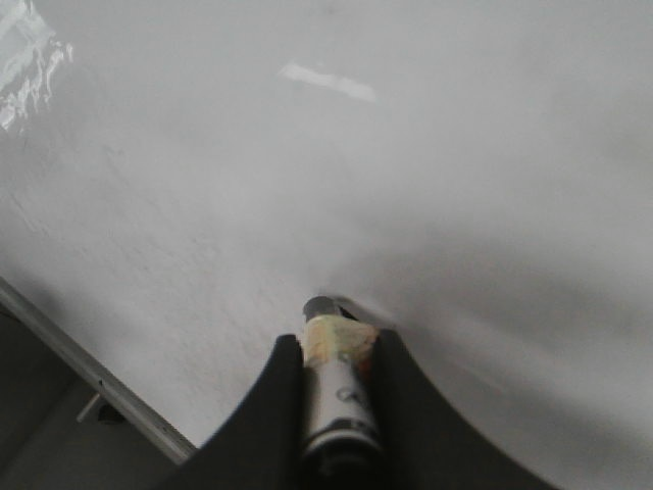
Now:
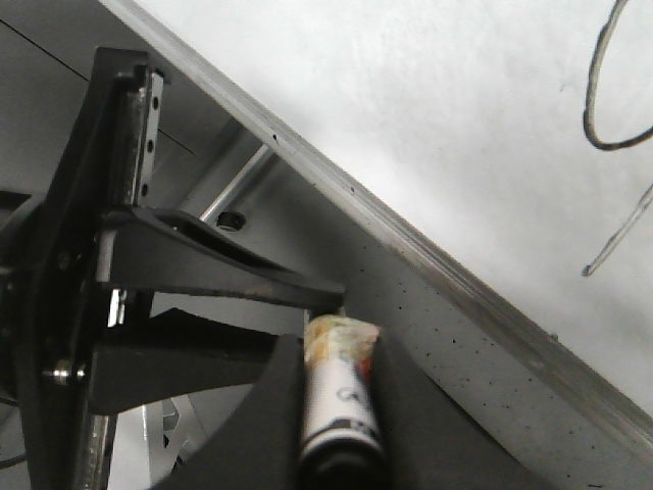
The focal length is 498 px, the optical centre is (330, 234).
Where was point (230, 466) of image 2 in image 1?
on the gripper
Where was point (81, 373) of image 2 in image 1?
out of view
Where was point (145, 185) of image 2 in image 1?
moved
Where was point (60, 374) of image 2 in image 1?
out of view
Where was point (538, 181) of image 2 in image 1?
hidden
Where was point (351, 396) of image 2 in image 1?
moved
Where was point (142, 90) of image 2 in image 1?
moved
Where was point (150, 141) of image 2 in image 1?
moved
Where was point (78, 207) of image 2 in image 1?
out of view
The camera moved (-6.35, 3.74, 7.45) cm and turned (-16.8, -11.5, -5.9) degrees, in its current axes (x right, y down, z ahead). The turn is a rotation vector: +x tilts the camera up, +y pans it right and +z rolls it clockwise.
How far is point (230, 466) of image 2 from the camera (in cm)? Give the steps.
In image 1: it moves with the camera, so can't triangulate
Depth ~ 6.5 cm
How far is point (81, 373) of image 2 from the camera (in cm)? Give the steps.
In image 1: out of view, so can't triangulate
Depth ~ 16.2 cm
